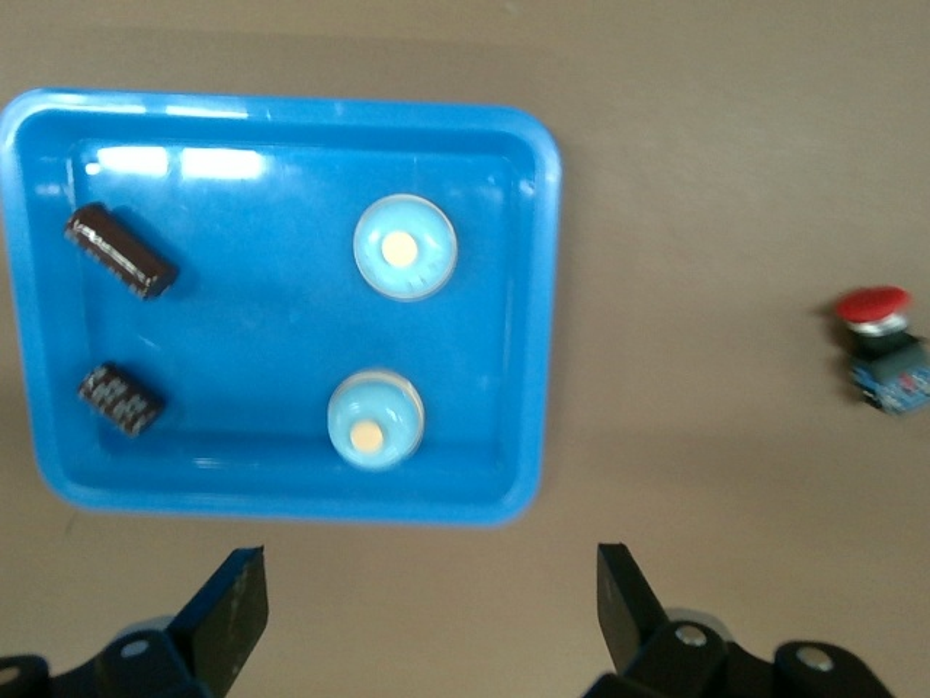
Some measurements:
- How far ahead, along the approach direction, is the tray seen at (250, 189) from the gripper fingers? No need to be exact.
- 21 centimeters.
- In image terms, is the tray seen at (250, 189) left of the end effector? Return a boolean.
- True
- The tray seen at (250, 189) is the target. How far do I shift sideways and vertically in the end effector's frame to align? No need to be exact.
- 13 centimeters left and 14 centimeters up.
